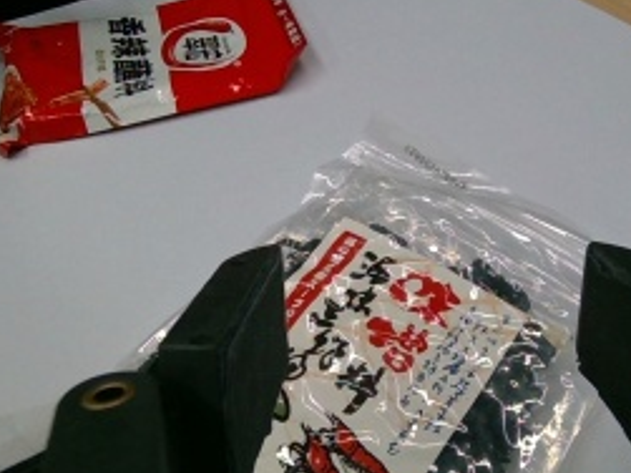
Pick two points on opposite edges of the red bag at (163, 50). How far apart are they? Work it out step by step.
Physical size: about 20.6 cm
Edges: (2, 90), (295, 18)
Size in the image = sqrt((295 - 2)^2 + (90 - 18)^2) = 302 px
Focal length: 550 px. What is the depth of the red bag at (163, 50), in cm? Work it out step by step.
Distance from the camera = focal length * physical size / size in the image = 550 * 20.6 / 302 = 37.5 cm
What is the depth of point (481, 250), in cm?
27.1
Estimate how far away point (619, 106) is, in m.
0.353
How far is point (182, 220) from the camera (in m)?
0.306
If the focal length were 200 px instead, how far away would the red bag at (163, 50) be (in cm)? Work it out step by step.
Distance from the camera = focal length * physical size / size in the image = 200 * 20.6 / 302 = 13.6 cm
